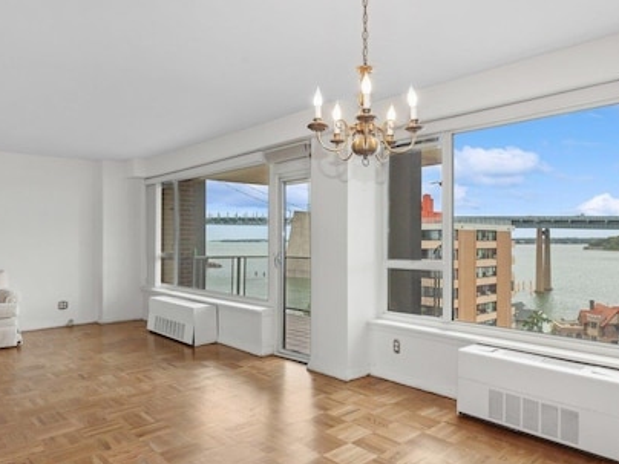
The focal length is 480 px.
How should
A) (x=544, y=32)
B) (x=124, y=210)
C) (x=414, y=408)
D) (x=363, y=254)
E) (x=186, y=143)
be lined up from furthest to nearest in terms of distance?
(x=124, y=210)
(x=186, y=143)
(x=363, y=254)
(x=414, y=408)
(x=544, y=32)

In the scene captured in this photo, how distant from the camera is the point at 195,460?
2803 millimetres

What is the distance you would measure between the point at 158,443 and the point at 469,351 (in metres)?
2.18

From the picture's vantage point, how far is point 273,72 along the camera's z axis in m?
3.58

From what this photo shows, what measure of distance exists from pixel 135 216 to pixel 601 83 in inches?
262

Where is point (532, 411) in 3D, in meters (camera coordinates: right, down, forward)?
(1.42, 1.14, 3.02)

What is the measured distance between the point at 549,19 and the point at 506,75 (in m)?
0.73

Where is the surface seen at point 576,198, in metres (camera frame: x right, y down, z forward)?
(1.87, -0.23, 3.32)

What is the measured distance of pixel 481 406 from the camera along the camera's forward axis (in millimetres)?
3271

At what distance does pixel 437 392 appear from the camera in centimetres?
387

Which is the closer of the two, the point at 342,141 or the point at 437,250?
the point at 342,141

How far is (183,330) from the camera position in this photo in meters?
5.95

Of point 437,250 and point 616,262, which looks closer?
point 616,262

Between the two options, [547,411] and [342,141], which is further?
[547,411]

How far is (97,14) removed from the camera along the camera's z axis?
266cm

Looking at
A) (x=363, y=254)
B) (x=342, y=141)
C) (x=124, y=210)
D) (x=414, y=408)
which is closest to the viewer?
(x=342, y=141)

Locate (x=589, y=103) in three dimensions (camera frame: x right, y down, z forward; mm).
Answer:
(1836, -843, 3122)

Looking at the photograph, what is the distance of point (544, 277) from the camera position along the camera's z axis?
11.4ft

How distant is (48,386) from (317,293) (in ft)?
8.19

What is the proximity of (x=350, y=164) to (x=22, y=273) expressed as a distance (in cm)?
512

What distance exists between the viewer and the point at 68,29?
9.35 ft

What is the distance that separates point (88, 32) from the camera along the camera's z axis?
9.48 ft

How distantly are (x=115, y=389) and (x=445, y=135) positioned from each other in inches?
138
